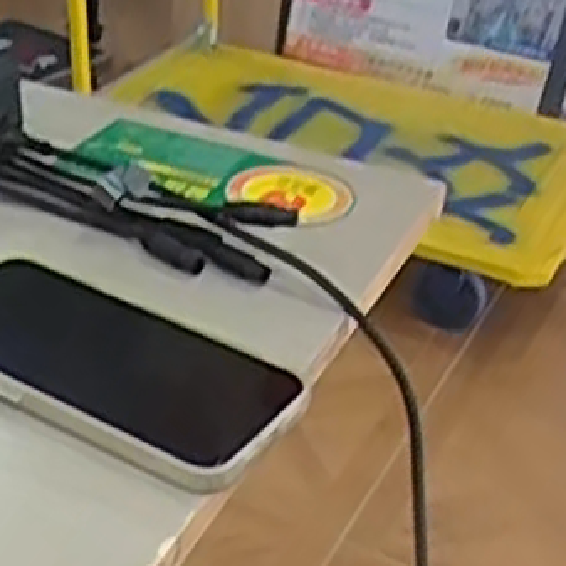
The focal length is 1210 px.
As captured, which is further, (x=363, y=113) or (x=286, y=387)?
(x=363, y=113)

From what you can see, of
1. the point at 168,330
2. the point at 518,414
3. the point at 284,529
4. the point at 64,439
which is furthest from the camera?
the point at 518,414

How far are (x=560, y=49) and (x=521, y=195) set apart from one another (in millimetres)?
575

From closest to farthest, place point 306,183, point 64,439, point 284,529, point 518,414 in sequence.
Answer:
point 64,439 < point 306,183 < point 284,529 < point 518,414

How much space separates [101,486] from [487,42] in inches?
83.93

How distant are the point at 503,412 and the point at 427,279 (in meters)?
0.248

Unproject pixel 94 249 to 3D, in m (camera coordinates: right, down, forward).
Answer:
(-0.083, -0.015, 0.529)

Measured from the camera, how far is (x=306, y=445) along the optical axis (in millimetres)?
1570

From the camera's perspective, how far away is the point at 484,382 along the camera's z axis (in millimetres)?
1731

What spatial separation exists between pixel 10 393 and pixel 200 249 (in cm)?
13.1

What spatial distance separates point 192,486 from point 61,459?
0.151ft

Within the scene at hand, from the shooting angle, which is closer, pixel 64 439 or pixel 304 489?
pixel 64 439

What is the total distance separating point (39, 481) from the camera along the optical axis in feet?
1.296

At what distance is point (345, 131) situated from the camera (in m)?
2.071

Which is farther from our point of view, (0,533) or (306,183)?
(306,183)

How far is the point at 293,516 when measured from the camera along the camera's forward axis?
1494 mm

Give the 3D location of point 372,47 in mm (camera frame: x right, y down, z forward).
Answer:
(179, -480, 2530)

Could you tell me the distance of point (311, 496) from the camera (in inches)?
60.27

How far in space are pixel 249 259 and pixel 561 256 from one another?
4.373 ft

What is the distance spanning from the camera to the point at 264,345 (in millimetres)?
483

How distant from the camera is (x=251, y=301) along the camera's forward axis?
1.662 ft

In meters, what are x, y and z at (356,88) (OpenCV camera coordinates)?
(0.122, -0.325, 2.067)

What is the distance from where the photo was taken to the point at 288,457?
1.541m
